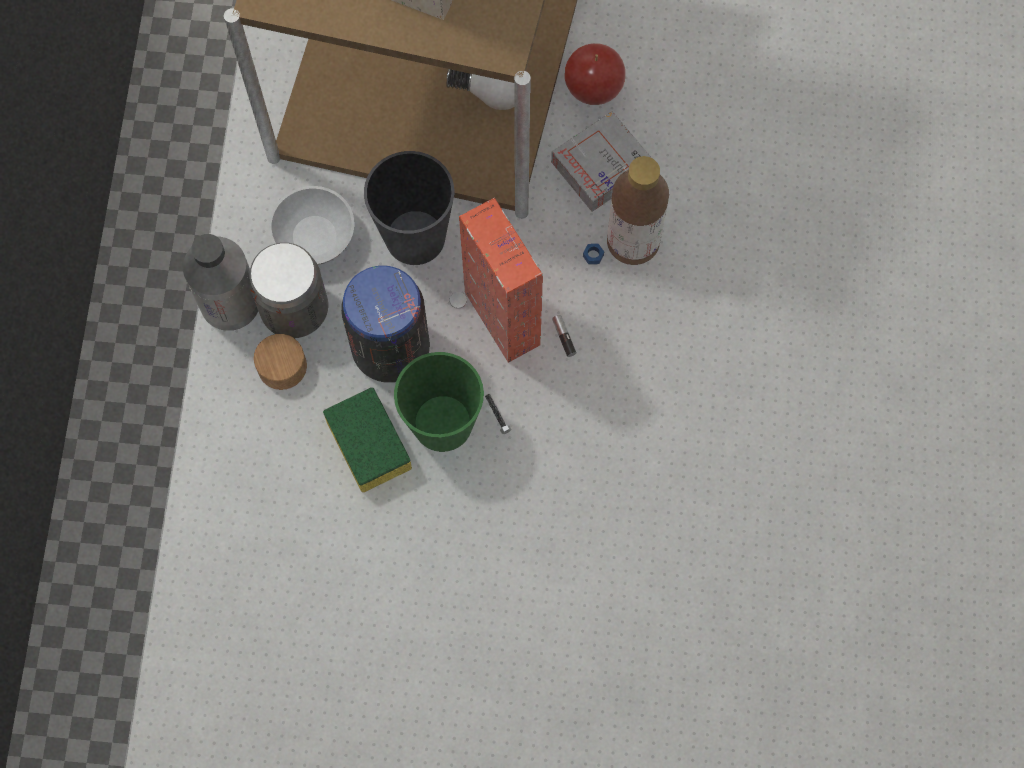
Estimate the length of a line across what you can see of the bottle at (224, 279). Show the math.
True span ≈ 6.1 cm
Edge pixels: (193, 295), (249, 268)
Span in pixels = sqrt((249 - 193)^2 + (295 - 268)^2) = 62 px
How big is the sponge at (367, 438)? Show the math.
True span ≈ 9.1 cm
Edge pixels: (347, 399), (388, 480)
Span in pixels = sqrt((388 - 347)^2 + (480 - 399)^2) = 91 px
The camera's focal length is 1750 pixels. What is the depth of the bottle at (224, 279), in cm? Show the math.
Distance = focal length * true span / span in pixels = 1750 * 6.1 / 62 = 172.2 cm
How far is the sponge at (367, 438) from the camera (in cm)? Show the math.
Distance = focal length * true span / span in pixels = 1750 * 9.1 / 91 = 175.0 cm
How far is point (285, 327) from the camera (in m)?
1.76
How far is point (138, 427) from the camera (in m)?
2.51
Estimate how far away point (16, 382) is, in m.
2.26
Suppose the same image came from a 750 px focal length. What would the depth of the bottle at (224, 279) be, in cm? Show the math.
Distance = focal length * true span / span in pixels = 750 * 6.1 / 62 = 73.8 cm
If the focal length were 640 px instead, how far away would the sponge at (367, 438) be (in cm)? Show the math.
Distance = focal length * true span / span in pixels = 640 * 9.1 / 91 = 64.0 cm
